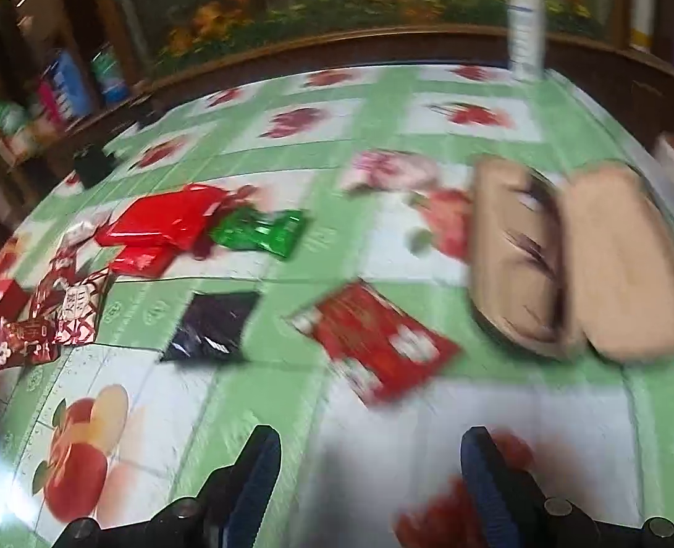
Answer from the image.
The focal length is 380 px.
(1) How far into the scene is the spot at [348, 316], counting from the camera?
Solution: 17.3cm
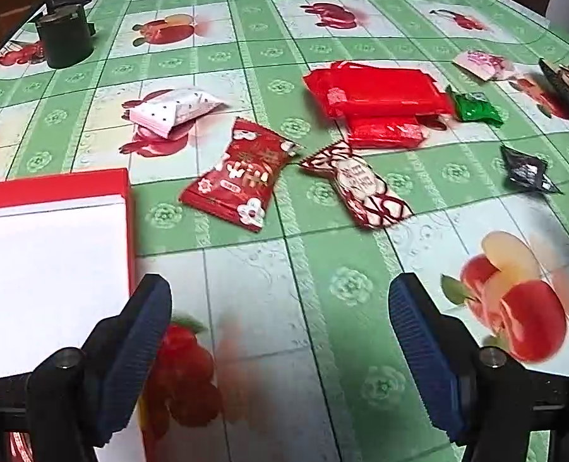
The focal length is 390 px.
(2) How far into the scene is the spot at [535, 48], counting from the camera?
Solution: 42.9cm
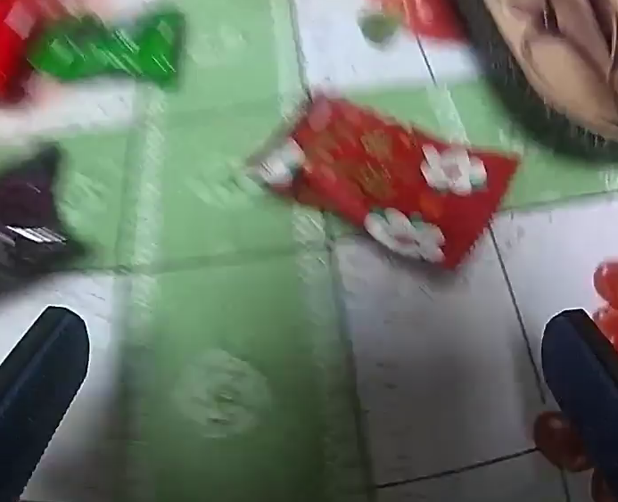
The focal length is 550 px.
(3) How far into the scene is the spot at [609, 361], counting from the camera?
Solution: 8.7cm
